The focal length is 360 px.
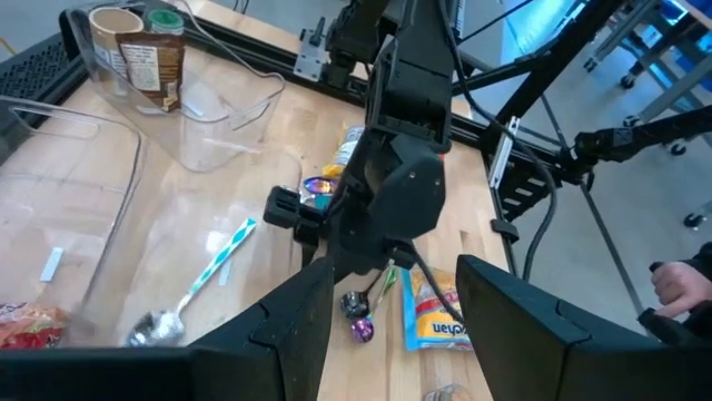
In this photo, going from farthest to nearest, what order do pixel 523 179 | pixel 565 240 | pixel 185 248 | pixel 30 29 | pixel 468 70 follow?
pixel 565 240 > pixel 30 29 > pixel 468 70 > pixel 523 179 > pixel 185 248

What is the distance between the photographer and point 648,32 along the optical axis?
12.504 ft

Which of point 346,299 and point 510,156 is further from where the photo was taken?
point 510,156

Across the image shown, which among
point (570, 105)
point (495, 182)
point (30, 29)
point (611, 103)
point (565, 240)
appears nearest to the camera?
point (495, 182)

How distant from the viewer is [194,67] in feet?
2.066

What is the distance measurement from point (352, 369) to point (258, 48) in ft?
1.996

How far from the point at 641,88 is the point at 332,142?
515.7 cm

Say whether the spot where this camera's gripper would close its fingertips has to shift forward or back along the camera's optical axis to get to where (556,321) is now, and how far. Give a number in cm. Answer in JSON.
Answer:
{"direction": "back", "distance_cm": 4.5}

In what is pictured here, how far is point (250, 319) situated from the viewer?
2.67 inches

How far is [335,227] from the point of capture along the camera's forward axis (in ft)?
1.202

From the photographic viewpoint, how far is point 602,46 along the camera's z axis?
397.7cm

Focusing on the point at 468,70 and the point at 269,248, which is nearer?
the point at 269,248

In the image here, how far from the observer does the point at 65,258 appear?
37.9cm

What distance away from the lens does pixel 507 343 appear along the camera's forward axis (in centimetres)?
7.6

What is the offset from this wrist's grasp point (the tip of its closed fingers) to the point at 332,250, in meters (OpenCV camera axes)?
(-0.037, 0.027, 0.254)

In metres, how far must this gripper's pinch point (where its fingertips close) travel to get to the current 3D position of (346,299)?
0.358

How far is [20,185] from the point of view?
40.6 centimetres

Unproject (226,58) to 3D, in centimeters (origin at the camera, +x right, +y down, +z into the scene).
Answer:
(-25.0, -27.5, 67.6)

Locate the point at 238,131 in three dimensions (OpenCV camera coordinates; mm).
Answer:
(-193, -116, 577)

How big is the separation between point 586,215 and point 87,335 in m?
2.751

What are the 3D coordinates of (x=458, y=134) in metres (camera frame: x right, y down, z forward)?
(0.221, -0.155, 0.797)

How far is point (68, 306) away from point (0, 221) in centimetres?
12.5

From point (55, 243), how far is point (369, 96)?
37.0cm

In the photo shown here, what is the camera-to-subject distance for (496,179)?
75.0cm

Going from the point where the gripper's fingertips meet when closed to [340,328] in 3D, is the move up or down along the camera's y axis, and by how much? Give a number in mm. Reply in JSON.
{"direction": "down", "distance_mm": 134}

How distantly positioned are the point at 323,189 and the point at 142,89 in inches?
11.30

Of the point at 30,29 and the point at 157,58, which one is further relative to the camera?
the point at 30,29
